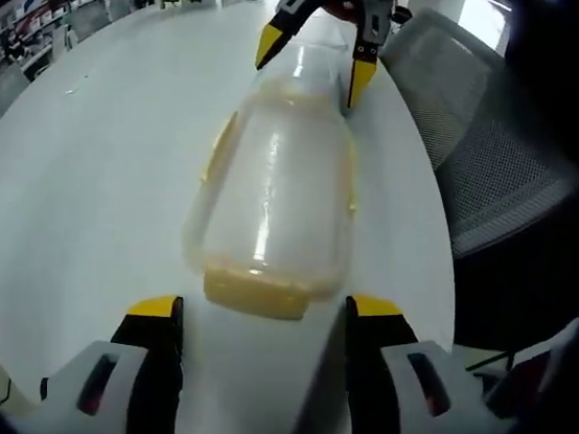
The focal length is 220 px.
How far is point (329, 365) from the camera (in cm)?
10.4
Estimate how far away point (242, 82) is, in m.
0.249
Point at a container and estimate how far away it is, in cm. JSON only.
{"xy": [268, 233], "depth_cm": 15.0}
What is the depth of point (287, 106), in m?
0.225
